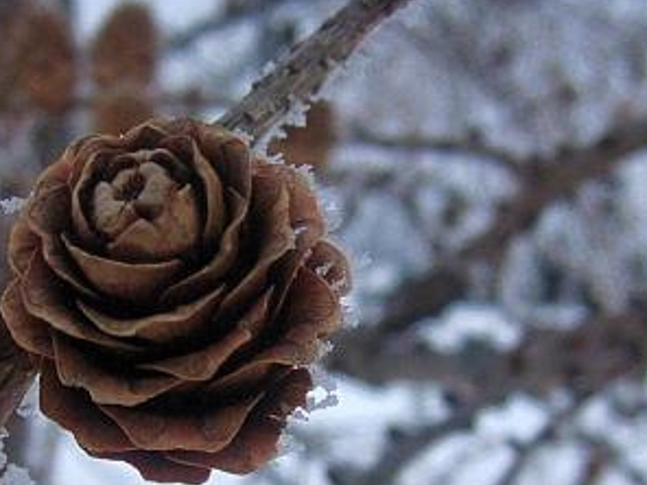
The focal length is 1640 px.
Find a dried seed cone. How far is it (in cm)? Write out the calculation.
Location: (173, 296)
Opposite edges: (143, 125), (204, 479)
Size in pixels = √((204 - 143)² + (479 - 125)²) = 359 px
True size ≈ 2.6 cm
Depth = focal length × true size / size in pixels = 1640 × 2.6 / 359 = 11.9 cm
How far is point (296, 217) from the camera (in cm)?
12.1
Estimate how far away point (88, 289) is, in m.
0.118
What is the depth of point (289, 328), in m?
0.119
